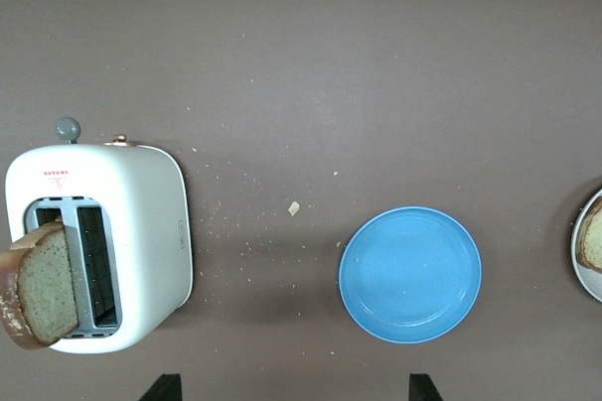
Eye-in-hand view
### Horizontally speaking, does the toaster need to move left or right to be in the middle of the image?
right

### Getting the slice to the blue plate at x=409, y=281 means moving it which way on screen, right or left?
right

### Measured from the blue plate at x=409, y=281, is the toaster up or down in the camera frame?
up

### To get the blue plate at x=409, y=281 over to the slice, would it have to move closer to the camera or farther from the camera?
closer

